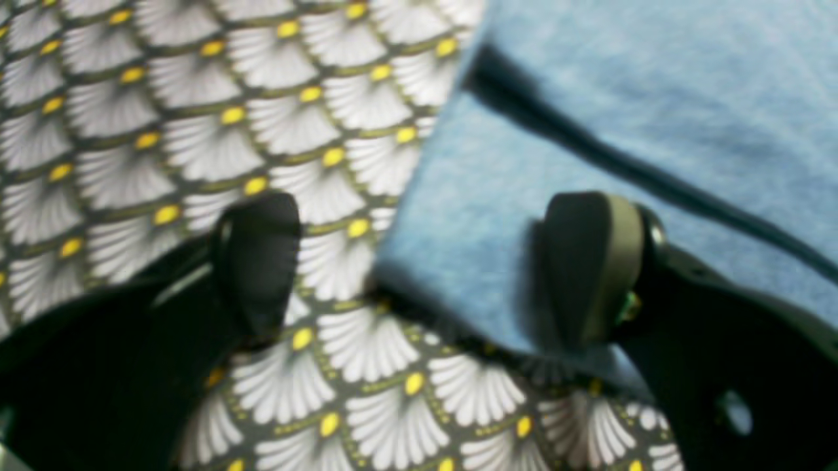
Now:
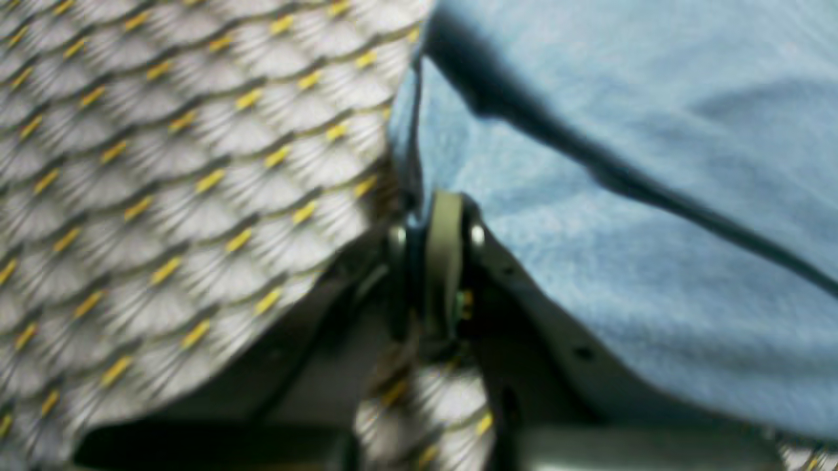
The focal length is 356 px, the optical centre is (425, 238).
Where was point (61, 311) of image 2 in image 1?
out of view
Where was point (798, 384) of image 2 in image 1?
out of view
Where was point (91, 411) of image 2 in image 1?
out of view
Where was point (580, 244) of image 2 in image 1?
hidden
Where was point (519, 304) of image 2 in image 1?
on the gripper
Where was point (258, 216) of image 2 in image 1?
hidden
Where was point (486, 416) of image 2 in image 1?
out of view
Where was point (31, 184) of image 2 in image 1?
out of view
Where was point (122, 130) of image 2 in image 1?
[83, 141]
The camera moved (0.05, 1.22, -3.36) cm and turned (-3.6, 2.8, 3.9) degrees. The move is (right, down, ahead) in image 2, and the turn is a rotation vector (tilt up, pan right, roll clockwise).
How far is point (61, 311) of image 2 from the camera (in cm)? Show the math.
In image 1: out of view, so can't triangulate
Depth by eye: about 13.0 cm
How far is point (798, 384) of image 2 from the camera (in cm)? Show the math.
In image 1: out of view, so can't triangulate
Depth by eye: about 13.7 cm
